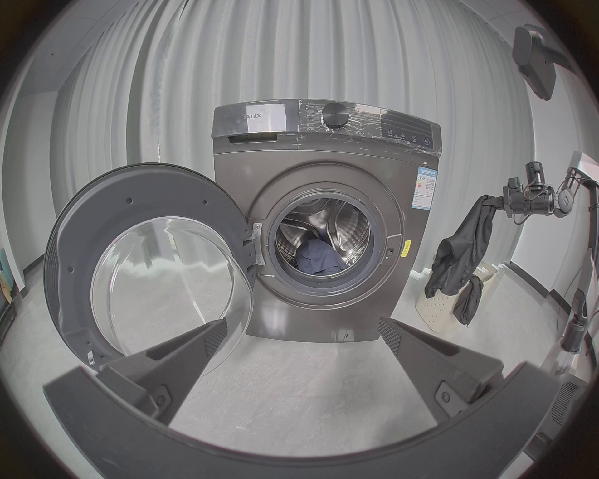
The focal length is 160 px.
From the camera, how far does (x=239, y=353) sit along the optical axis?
561 millimetres

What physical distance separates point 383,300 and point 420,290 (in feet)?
2.242

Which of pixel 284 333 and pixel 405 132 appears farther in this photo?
pixel 284 333

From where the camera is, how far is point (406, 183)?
350 mm

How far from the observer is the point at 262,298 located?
52.6 centimetres

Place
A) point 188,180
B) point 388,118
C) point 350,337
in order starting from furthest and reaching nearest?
point 350,337 → point 388,118 → point 188,180

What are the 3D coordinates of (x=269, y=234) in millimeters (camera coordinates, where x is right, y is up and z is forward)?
(-81, 10, 435)

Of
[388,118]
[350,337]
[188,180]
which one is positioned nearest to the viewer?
[188,180]

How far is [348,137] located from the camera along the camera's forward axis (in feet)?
1.038

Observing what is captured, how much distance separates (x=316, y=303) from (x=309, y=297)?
0.037 meters

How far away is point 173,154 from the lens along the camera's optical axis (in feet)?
2.527

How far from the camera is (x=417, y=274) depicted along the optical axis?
106.1 cm

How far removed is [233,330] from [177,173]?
32.4 cm

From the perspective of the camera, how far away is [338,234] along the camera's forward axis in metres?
0.729

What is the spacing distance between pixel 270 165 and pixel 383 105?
871 mm

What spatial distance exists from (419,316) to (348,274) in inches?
24.94

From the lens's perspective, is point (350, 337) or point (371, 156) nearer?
point (371, 156)

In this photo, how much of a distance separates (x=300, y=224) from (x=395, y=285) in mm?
451

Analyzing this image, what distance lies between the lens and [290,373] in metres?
0.504

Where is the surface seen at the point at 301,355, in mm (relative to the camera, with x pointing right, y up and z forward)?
(10, -481, 579)

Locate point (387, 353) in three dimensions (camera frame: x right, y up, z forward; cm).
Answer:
(38.3, -50.4, 55.8)

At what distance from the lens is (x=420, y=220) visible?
38.6 cm
